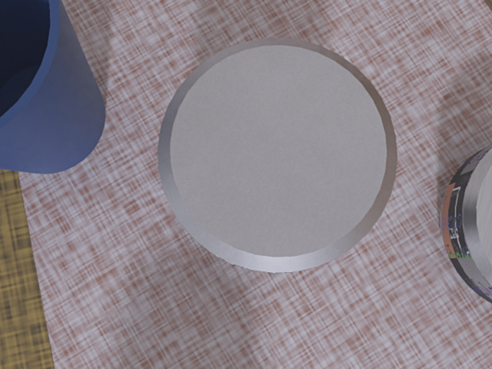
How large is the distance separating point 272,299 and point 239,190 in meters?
0.128

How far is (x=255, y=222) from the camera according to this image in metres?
0.139

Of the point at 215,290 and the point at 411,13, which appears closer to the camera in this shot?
the point at 215,290

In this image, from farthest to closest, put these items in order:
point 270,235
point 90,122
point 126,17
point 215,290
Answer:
point 126,17 > point 215,290 > point 90,122 > point 270,235

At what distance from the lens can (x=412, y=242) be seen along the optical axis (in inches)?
10.25

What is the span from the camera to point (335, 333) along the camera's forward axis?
0.254m

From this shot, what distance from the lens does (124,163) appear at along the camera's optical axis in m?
0.266

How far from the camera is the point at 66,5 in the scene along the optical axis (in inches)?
10.95

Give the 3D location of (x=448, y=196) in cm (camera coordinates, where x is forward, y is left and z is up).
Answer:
(25.2, -9.6, -0.6)

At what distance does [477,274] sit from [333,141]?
0.423 feet

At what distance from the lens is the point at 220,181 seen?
141 mm

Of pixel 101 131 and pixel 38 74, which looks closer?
pixel 38 74

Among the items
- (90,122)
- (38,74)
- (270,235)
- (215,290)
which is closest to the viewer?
(270,235)

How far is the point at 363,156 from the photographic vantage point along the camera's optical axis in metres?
0.142

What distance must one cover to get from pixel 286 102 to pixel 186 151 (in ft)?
0.098

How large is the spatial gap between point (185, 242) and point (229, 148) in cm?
12.6

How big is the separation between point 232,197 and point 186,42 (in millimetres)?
158

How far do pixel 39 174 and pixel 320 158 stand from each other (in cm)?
17.4

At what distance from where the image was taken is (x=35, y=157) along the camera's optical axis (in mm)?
211

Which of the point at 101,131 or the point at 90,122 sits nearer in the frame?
the point at 90,122

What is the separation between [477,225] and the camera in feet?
0.743

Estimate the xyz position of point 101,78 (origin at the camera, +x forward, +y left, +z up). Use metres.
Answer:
(0.272, 0.074, 0.054)

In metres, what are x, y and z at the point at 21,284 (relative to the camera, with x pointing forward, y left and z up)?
(0.256, 0.108, -0.048)
